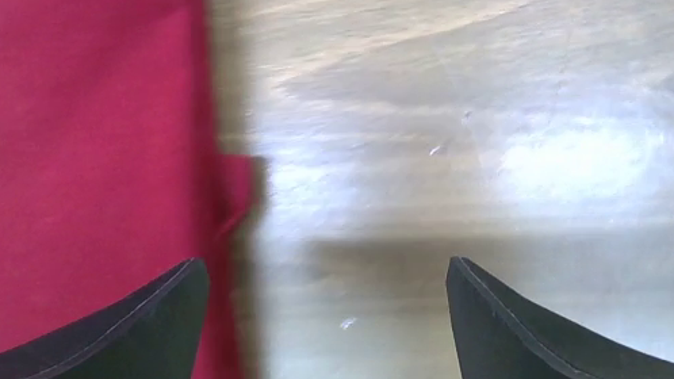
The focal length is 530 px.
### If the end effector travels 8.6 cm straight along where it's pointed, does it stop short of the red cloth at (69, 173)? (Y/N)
N

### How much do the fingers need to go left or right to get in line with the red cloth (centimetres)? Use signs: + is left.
10.4

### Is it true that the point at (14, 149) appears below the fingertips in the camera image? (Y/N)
N

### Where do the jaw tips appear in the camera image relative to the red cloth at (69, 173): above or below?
below

